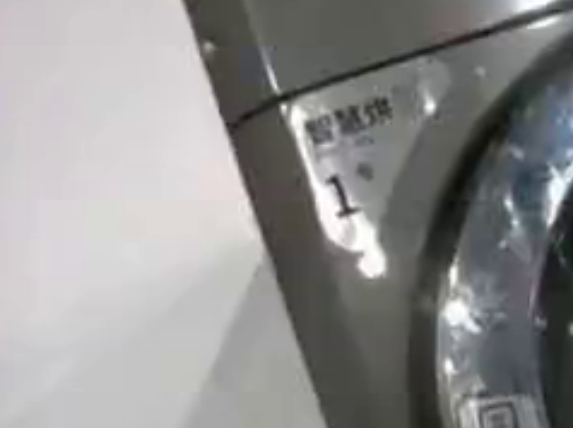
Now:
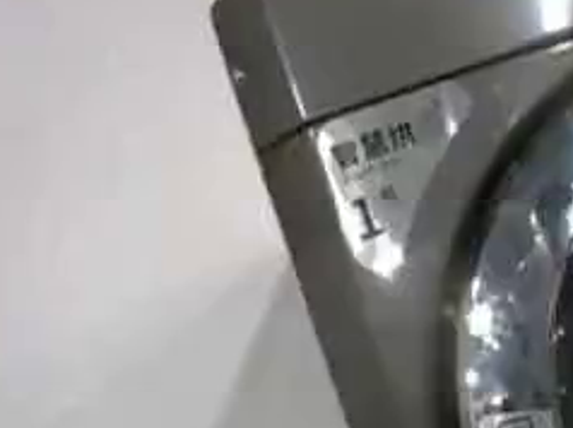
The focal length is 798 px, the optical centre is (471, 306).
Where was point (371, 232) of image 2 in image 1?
[347, 210]
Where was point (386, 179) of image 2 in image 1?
[362, 156]
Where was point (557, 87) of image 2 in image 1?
[538, 64]
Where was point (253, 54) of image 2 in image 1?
[224, 24]
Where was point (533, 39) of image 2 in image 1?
[516, 13]
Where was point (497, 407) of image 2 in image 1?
[477, 394]
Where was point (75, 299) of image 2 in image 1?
[38, 288]
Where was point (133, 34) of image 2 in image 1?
[99, 15]
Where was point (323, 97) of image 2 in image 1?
[297, 71]
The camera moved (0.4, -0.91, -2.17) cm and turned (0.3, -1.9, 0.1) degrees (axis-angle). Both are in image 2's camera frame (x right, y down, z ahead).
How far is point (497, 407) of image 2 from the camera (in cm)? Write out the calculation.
Same point in image 1: (477, 394)
Lens distortion: small
Without the rotation = (477, 394) rotated by (-0.3, 1.9, -0.1) degrees = (504, 398)
Disparity in y = 398 - 407 = -9 px, too small to triangulate
Estimated depth ≈ 57.2 cm
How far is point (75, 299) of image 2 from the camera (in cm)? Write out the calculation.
Same point in image 1: (38, 288)
Lens distortion: small
Without the rotation = (38, 288) rotated by (-0.3, 1.9, -0.1) degrees = (72, 293)
Disparity in y = 293 - 299 = -6 px, too small to triangulate
Estimated depth ≈ 126.6 cm
